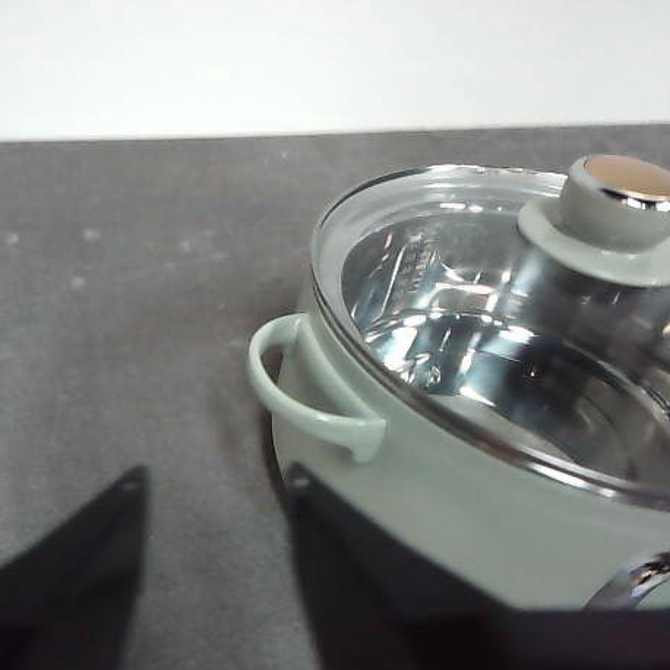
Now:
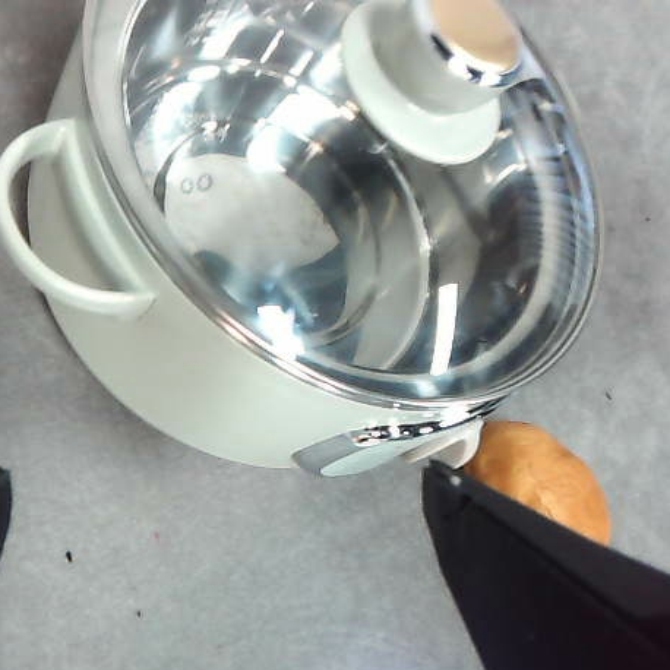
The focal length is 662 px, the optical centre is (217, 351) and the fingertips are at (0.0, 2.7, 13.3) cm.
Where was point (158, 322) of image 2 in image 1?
[394, 455]
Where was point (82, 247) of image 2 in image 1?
[317, 406]
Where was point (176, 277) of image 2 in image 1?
[407, 397]
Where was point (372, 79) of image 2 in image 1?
[563, 244]
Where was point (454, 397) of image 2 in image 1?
out of view
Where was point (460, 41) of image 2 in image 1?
[629, 188]
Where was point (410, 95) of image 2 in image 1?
[601, 245]
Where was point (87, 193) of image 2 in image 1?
[320, 357]
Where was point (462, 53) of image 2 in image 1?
[634, 194]
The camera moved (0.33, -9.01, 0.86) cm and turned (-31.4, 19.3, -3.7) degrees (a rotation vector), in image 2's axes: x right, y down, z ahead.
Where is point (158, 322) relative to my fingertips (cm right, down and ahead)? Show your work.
Same point in image 1: (394, 455)
Lens distortion: small
Corrected for the turn = (394, 455) rotated by (31.4, -19.3, 3.7) degrees = (170, 81)
Disparity in y = 81 - 322 = -241 px
Pixels from centre = 81 - 351 = -270 px
Depth = (focal length · move down - pixels from centre · move ahead) / disparity = (662 · (-9.01) - (-270) · 0.86) / (-241) = (-5964.62 - (-232.2)) / (-241) = -5732.42 / (-241) = 23.8 cm
Right of the camera = (x - centre x) · depth / focal length = (158 - 217) · 23.8 / 662 = -2.1 cm
Down from the camera = (y - centre y) · depth / focal length = (322 - 351) · 23.8 / 662 = -1.0 cm
Offset = (right, down, depth) - fingertips = (-2.1, -1.0, 23.8) - (0.0, 2.7, 13.3) = (-2.1, -3.7, 10.5) cm
Between the fingers? no
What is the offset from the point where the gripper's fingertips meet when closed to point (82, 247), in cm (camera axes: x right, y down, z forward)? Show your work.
Same point in image 1: (317, 406)
Lens distortion: small
Corrected for the turn = (317, 406) rotated by (31.4, -19.3, 3.7) degrees = (93, 13)
Disparity in y = 13 - 247 = -234 px
Pixels from centre = 13 - 351 = -338 px
Depth = (focal length · move down - pixels from centre · move ahead) / disparity = (662 · (-9.01) - (-338) · 0.86) / (-234) = (-5964.62 - (-290.68)) / (-234) = -5673.94 / (-234) = 24.2 cm
Right of the camera = (x - centre x) · depth / focal length = (82 - 217) · 24.2 / 662 = -4.9 cm
Down from the camera = (y - centre y) · depth / focal length = (247 - 351) · 24.2 / 662 = -3.8 cm
Offset = (right, down, depth) - fingertips = (-4.9, -3.8, 24.2) - (0.0, 2.7, 13.3) = (-4.9, -6.5, 10.9) cm
Between the fingers? no
